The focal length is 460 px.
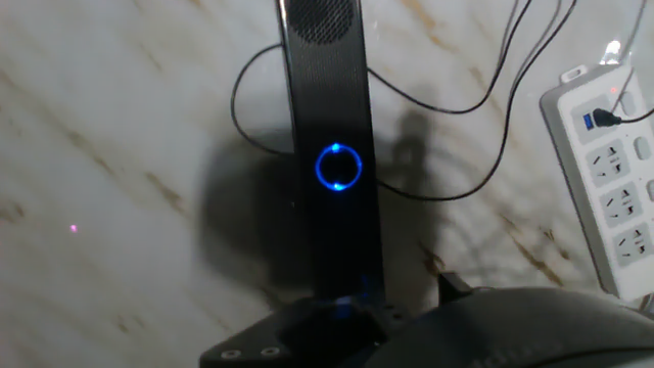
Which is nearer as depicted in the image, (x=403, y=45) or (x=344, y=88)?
(x=344, y=88)

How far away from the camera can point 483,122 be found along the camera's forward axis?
41.3 cm

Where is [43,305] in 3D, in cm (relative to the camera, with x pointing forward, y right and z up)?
(43.2, -27.0, -11.1)

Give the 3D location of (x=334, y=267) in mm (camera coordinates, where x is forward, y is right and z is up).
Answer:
(377, 1, -66)

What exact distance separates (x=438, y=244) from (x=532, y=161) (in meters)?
0.12

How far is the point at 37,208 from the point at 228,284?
0.18m

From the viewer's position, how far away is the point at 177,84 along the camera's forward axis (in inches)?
15.28

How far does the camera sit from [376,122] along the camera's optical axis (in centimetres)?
40.7

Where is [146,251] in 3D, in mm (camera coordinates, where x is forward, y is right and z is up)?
(425, -171, -60)

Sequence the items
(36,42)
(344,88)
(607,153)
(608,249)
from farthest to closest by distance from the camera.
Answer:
(608,249) > (607,153) > (36,42) > (344,88)

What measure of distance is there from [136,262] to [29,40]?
0.20 meters

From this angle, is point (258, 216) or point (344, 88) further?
point (258, 216)

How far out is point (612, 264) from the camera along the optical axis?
43.0 centimetres

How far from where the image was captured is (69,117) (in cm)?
38.9

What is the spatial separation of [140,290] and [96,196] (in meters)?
0.10

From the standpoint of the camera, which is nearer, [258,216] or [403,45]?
[403,45]

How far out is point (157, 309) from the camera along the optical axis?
44.1 cm

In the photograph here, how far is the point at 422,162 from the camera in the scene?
418 mm

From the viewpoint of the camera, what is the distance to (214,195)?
41.5 cm

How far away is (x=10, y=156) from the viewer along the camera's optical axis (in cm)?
39.4

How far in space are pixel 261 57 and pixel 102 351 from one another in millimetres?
318

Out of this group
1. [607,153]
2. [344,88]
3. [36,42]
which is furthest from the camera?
[607,153]

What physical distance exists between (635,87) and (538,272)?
0.617ft
